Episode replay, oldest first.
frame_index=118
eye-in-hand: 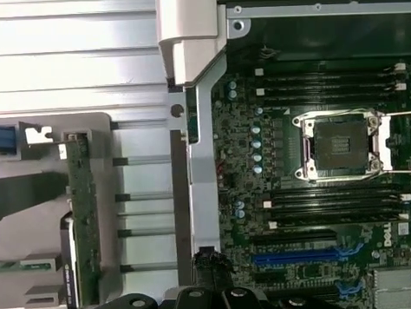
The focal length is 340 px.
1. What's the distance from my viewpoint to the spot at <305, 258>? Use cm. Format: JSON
{"result_cm": 36.2}
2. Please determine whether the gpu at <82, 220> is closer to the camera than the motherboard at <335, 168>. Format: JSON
{"result": true}
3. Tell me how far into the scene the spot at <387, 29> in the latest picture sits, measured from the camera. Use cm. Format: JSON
{"result_cm": 27.5}
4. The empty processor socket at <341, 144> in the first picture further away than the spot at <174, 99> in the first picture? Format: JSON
{"result": true}
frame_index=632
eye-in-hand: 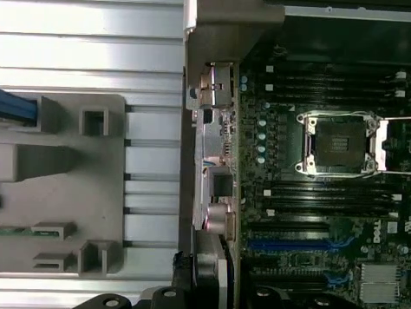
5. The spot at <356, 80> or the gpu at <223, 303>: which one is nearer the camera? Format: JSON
{"result": "gpu at <223, 303>"}
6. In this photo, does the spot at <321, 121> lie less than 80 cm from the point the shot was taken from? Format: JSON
{"result": true}
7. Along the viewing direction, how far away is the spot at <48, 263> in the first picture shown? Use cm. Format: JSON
{"result_cm": 34.1}
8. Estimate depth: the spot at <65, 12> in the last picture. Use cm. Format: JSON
{"result_cm": 39.3}
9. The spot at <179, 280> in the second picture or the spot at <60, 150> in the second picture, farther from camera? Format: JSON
{"result": "spot at <60, 150> in the second picture"}
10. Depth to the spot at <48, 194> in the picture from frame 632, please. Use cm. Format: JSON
{"result_cm": 38.7}
